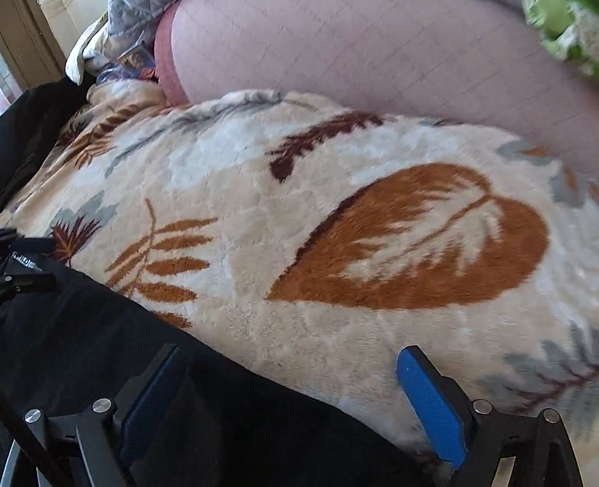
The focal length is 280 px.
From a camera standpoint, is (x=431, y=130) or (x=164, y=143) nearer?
(x=431, y=130)

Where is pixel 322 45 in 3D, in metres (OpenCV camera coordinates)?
(0.025, -0.203, 0.232)

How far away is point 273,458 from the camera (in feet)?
0.276

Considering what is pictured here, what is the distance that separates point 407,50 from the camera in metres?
0.198

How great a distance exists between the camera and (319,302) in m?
0.131

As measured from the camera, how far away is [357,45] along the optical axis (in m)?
0.218

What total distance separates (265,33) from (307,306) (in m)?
0.294

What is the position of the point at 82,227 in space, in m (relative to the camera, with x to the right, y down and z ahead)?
(-0.213, -0.021, 0.214)

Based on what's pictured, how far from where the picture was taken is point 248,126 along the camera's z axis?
0.239 m

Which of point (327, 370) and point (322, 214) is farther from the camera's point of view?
point (322, 214)

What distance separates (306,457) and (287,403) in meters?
0.024

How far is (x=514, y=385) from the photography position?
8.6cm

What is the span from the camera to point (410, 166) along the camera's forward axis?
7.09 inches

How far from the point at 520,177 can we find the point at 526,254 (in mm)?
77

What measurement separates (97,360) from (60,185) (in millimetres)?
327

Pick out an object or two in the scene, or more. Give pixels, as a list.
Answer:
- black cable [1,405]

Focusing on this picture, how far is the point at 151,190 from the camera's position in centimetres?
21.4
